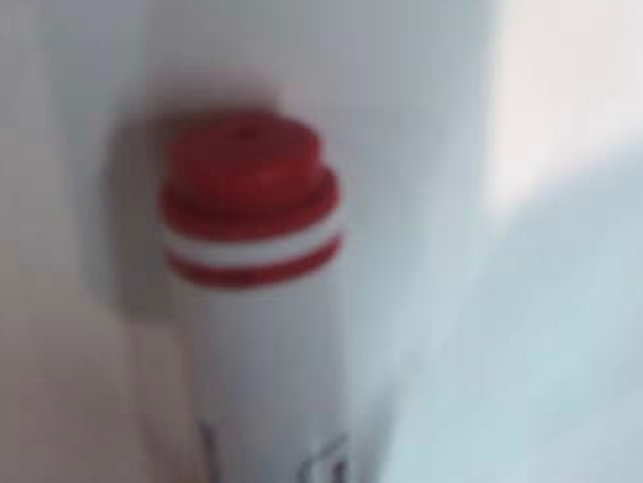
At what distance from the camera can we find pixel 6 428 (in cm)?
9.8

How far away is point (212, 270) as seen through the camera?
0.238 ft

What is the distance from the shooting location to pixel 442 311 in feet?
0.31

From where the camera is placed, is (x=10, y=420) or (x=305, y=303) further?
(x=10, y=420)

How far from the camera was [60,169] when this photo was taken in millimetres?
86

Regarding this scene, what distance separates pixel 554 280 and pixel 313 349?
3.1 centimetres

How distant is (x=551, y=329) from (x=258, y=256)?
0.04 m

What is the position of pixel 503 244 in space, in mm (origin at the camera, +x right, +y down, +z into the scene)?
(19, 0, 92)

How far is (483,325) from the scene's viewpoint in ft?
0.32

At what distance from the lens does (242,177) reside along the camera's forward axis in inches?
2.76

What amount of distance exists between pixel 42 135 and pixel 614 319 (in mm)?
62

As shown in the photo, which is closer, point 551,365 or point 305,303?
point 305,303

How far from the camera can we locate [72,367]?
95mm

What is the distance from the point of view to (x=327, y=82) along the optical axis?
84 millimetres

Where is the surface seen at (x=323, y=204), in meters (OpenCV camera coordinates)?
(0.000, -0.003, 0.073)

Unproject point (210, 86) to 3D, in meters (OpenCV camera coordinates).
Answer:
(-0.010, -0.014, 0.083)

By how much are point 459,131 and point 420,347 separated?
0.080 feet

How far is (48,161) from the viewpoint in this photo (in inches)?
3.37
